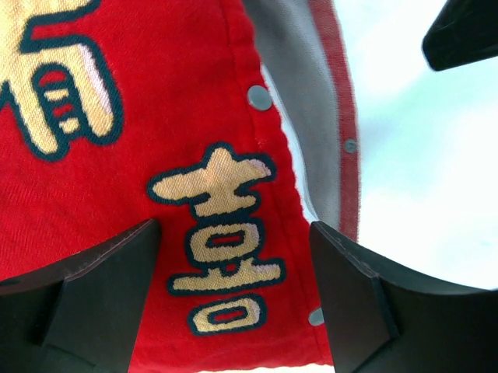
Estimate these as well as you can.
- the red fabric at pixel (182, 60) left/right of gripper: left
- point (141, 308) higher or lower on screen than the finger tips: lower
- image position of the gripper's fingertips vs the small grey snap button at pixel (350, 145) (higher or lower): lower
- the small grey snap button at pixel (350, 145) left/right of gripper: right
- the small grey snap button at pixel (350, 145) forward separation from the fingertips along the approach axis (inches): 4.4
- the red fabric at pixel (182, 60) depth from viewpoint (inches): 5.4
